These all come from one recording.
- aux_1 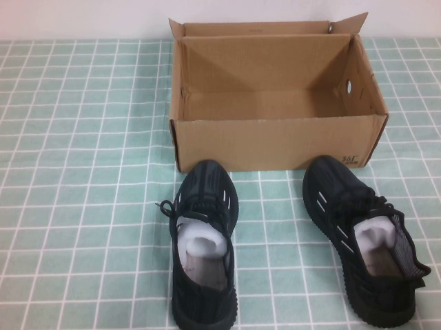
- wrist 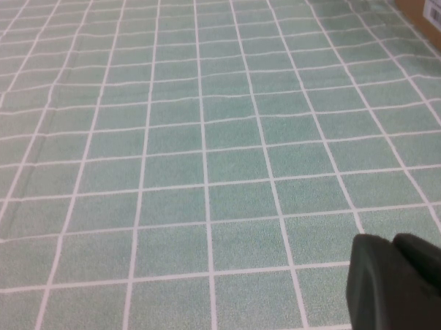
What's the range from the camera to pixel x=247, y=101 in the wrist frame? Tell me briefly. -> I'd say 16.6 in.
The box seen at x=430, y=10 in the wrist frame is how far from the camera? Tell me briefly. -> Approximately 18.8 in.
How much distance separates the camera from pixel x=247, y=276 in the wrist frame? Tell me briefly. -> Pixel x=247, y=276 in the wrist frame sits about 10.6 in away.
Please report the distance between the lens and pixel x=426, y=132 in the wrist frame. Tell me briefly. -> The camera is 14.5 in from pixel x=426, y=132 in the wrist frame.
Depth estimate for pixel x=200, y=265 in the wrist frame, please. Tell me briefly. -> Roughly 11.0 in.
